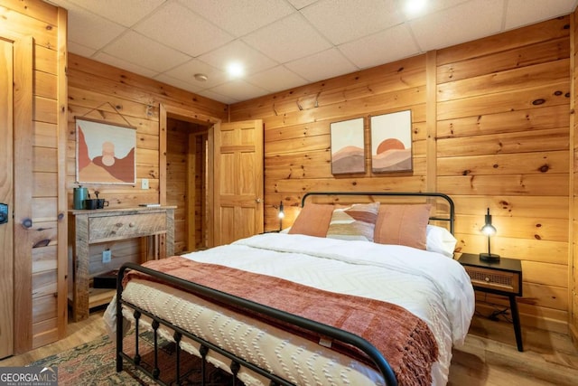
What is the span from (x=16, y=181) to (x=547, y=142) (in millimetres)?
3958

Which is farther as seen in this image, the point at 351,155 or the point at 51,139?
the point at 351,155

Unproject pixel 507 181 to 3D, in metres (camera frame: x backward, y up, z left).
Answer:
(-2.32, 0.10, -1.84)

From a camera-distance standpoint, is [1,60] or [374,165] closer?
[1,60]

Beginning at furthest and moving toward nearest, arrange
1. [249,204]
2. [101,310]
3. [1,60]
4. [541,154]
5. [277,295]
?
1. [249,204]
2. [101,310]
3. [541,154]
4. [1,60]
5. [277,295]

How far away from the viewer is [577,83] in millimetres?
2004

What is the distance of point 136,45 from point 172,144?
2377mm

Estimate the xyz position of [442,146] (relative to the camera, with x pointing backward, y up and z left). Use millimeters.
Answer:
(-2617, 439, -1458)

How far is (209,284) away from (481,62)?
2.87 metres

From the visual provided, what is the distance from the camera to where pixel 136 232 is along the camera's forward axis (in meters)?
2.75

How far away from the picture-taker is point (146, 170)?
325 cm

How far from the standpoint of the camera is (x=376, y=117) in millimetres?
2961

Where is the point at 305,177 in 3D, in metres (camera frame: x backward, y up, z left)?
(-3.49, 0.20, -0.21)

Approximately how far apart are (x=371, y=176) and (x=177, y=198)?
11.2 feet

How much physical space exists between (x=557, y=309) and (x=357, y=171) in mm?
2000

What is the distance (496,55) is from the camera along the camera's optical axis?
2393mm

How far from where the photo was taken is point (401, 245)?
2.17m

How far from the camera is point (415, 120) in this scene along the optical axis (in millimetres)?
2758

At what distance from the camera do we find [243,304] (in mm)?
1022

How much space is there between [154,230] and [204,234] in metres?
2.19

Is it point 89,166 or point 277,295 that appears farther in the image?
point 89,166

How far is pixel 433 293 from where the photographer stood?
134 cm

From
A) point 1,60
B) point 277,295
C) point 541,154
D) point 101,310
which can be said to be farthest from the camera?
point 101,310
